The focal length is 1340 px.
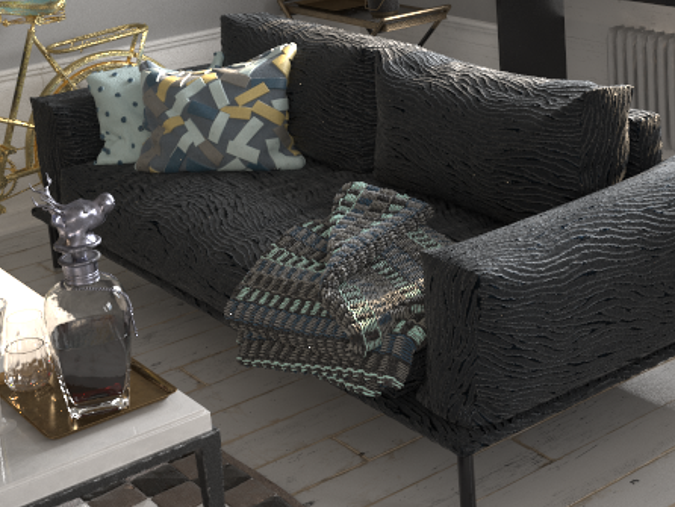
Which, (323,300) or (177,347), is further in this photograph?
(177,347)

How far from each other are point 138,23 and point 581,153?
225 centimetres

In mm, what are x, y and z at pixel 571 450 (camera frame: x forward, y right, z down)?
(3191, 548, 456)

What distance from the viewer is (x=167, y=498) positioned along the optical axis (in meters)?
3.15

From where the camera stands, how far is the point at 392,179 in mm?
3766

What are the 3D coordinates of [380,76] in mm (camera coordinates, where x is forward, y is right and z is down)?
(3750, 120, -496)

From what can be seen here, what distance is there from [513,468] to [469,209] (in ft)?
2.46

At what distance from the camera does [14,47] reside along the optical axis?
16.0 feet

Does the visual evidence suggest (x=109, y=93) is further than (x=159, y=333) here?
Yes

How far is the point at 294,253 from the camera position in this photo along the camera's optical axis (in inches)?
133

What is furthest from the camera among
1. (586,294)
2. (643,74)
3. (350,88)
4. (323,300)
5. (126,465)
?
(643,74)

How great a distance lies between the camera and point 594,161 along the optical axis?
3.24 meters

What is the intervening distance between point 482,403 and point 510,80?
961 millimetres

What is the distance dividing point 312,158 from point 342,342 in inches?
49.4

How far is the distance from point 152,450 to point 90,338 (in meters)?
0.22

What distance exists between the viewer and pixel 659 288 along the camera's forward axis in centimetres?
301

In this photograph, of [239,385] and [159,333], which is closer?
[239,385]

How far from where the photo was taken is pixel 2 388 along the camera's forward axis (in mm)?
2597

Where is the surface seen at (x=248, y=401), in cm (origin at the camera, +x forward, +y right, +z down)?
(359, -22, 38)

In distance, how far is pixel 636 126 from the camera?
3293 millimetres

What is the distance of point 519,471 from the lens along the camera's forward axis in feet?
10.3

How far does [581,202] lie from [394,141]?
2.56 ft

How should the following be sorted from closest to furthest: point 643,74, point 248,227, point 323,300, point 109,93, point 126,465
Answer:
1. point 126,465
2. point 323,300
3. point 248,227
4. point 109,93
5. point 643,74
